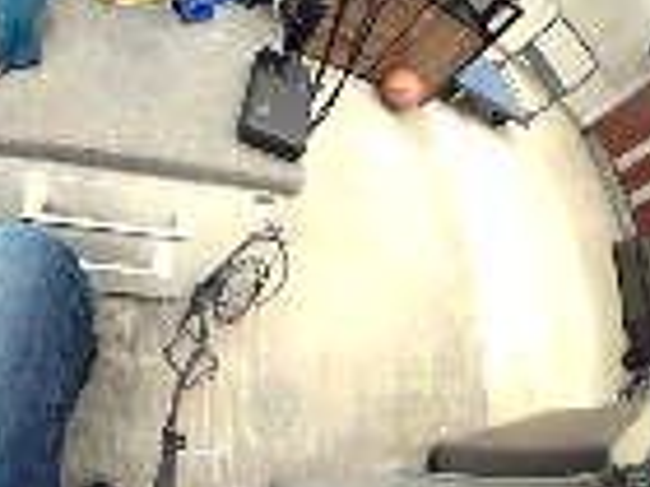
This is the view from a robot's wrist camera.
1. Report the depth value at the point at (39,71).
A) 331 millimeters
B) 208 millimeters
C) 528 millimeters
B) 208 millimeters
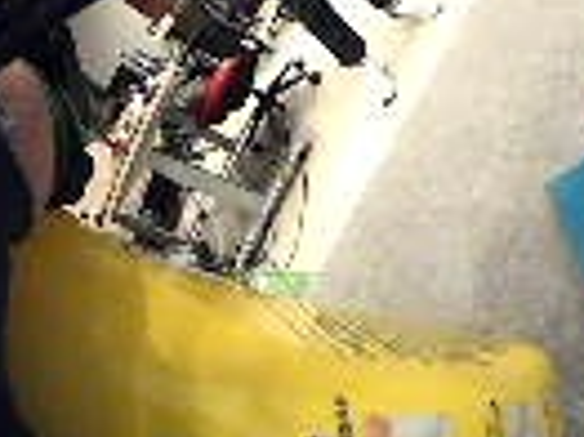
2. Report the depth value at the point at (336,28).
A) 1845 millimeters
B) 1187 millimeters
B) 1187 millimeters
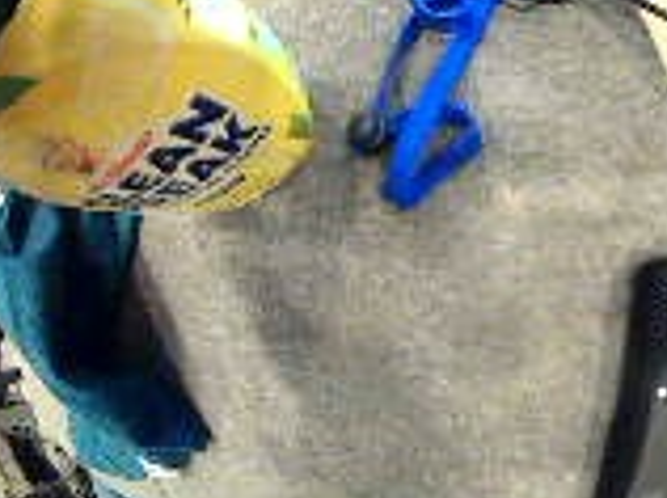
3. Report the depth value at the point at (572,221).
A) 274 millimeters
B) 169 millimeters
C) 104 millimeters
C) 104 millimeters
